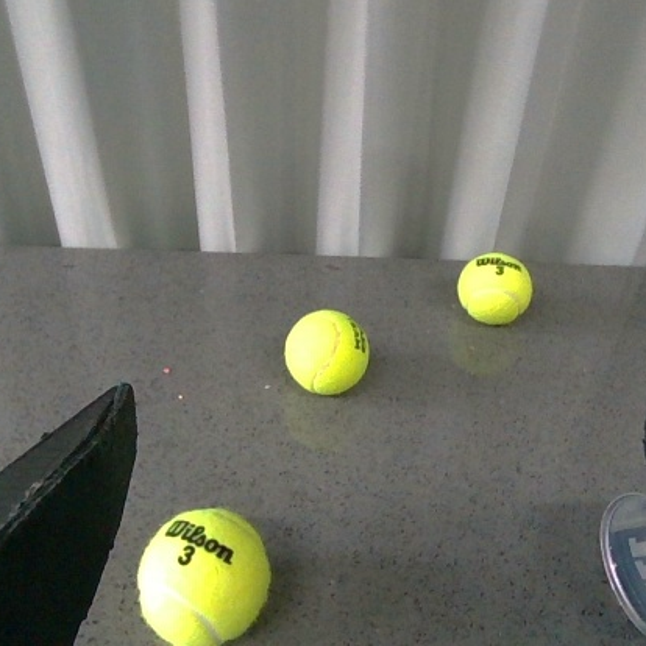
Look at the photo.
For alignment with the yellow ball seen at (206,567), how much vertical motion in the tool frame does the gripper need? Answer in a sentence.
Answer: The yellow ball seen at (206,567) is 20.5 cm down.
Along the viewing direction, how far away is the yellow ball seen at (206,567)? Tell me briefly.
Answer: 30.5 cm, roughly.
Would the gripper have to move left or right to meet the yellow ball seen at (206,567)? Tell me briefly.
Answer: My answer: left.
